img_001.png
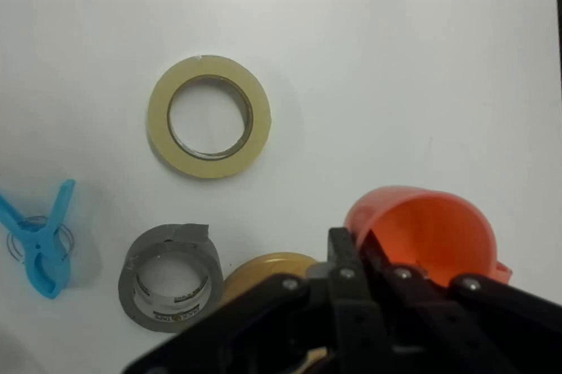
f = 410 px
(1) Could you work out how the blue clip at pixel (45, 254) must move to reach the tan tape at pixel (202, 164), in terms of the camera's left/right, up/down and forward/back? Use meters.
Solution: Right 0.152 metres, up 0.088 metres, forward 0.007 metres.
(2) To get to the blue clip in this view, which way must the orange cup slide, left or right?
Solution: Left.
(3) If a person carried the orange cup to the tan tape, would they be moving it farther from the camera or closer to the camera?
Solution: Farther.
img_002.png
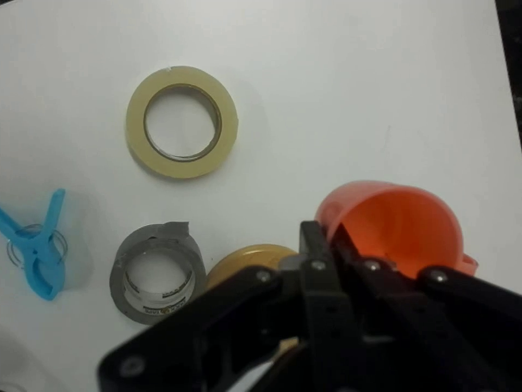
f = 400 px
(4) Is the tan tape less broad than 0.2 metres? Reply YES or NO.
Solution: YES.
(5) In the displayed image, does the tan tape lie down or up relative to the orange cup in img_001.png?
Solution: Up.
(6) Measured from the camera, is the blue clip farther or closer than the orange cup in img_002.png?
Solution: Farther.
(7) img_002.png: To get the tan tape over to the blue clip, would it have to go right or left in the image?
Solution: Left.
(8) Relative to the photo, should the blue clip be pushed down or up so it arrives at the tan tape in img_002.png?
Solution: Up.
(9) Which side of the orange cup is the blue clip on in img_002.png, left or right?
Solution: Left.
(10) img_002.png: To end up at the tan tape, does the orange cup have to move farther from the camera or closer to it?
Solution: Farther.
